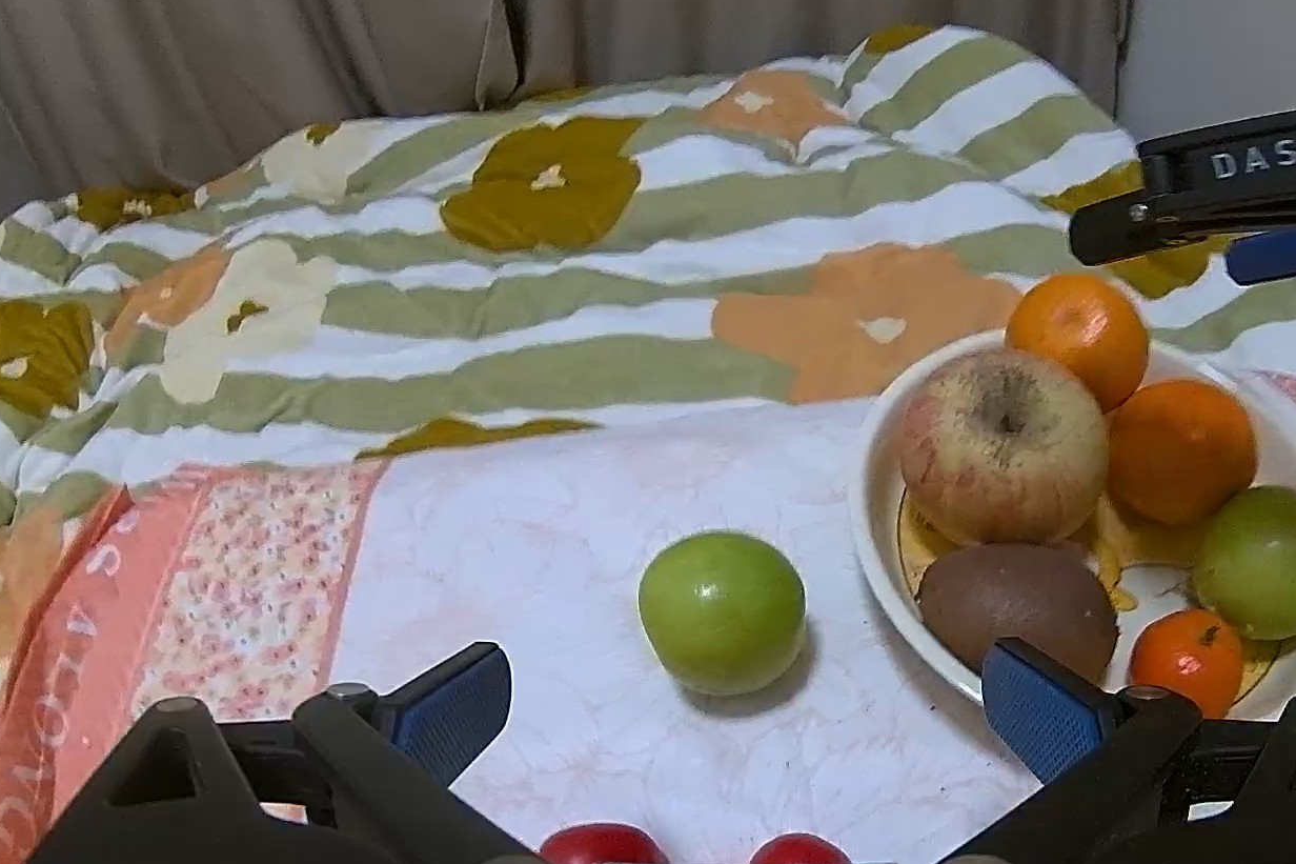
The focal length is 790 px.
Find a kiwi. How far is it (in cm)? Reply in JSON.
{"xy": [1017, 602], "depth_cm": 22.2}
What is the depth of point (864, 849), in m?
0.213
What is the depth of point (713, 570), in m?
0.232
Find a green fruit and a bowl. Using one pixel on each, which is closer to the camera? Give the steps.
Green fruit: at (723, 613), depth ~ 22.7 cm
Bowl: at (881, 553), depth ~ 25.5 cm
Comparison: 22.7 < 25.5
Answer: green fruit
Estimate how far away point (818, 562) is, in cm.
28.7
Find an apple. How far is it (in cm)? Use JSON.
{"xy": [1007, 449], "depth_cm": 23.6}
